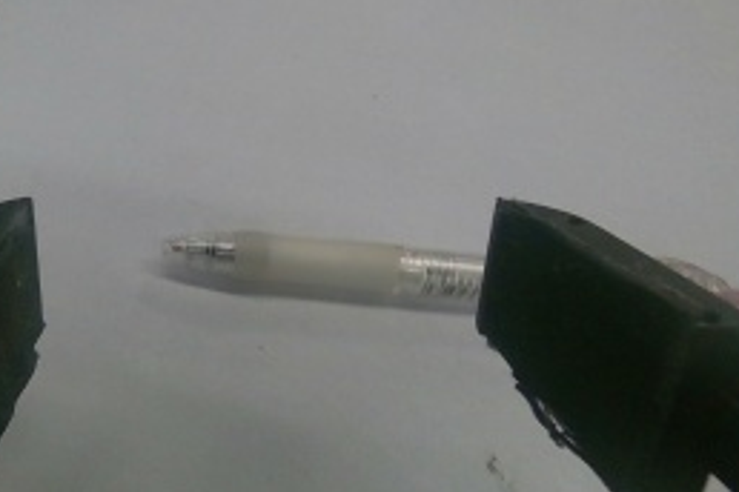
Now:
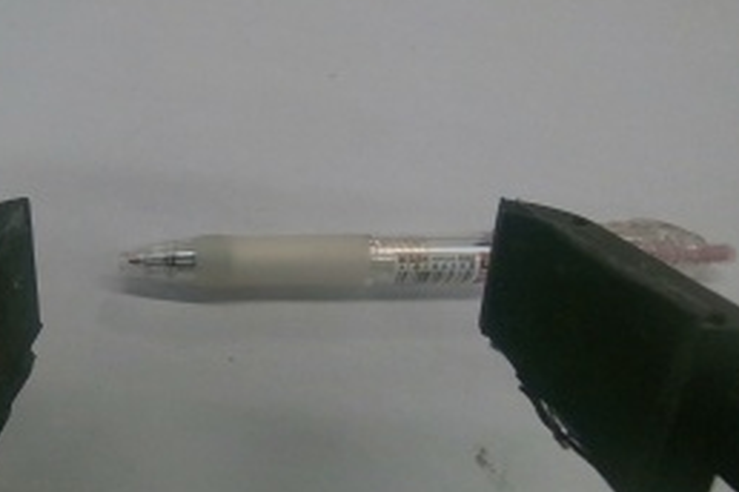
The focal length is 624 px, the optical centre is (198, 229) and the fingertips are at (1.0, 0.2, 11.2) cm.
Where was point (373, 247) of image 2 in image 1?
[403, 257]
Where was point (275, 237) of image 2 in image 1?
[311, 239]
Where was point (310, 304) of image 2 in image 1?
[339, 306]
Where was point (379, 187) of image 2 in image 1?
[411, 204]
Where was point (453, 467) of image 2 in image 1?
[465, 473]
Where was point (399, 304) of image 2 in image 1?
[424, 314]
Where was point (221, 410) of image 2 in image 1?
[248, 396]
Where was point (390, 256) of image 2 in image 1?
[419, 267]
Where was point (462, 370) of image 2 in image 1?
[479, 380]
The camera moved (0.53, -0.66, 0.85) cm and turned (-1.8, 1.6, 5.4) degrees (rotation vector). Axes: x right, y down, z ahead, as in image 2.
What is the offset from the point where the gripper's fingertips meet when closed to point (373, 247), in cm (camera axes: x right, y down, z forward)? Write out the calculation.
Same point in image 1: (403, 257)
Lens distortion: small
Without the rotation = (403, 257) rotated by (1.8, -1.6, -5.4) degrees = (385, 219)
Shift in y = 219 − 247 = -28 px
Pixels from centre = 219 − 229 = -10 px
Depth = (focal length × move down − pixels from centre × move ahead) / shift = (624 × (-0.66) − (-10) × 0.85) / (-28) = (-411.84 − (-8.5)) / (-28) = -403.34 / (-28) = 14.4 cm
Right of the camera = (x − centre x) × depth / focal length = (373 − 198) × 14.4 / 624 = 4.0 cm
Down from the camera = (y − centre y) × depth / focal length = (247 − 229) × 14.4 / 624 = 0.4 cm
From the fingertips = (right, down, depth) − fingertips = (4.0, 0.4, 14.4) − (1.0, 0.2, 11.2) = (3.0, 0.2, 3.2) cm
Between the fingers? no
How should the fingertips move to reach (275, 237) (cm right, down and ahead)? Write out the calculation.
Same point in image 1: (311, 239)
Lens distortion: small
Without the rotation = (311, 239) rotated by (1.8, -1.6, -5.4) degrees = (293, 210)
Shift in y = 210 − 237 = -27 px
Pixels from centre = 210 − 229 = -19 px
Depth = (focal length × move down − pixels from centre × move ahead) / shift = (624 × (-0.66) − (-19) × 0.85) / (-27) = (-411.84 − (-16.15)) / (-27) = -395.69 / (-27) = 14.7 cm
Right of the camera = (x − centre x) × depth / focal length = (275 − 198) × 14.7 / 624 = 1.8 cm
Down from the camera = (y − centre y) × depth / focal length = (237 − 229) × 14.7 / 624 = 0.2 cm
From the fingertips = (right, down, depth) − fingertips = (1.8, 0.2, 14.7) − (1.0, 0.2, 11.2) = (0.8, 0.0, 3.5) cm
Between the fingers? no
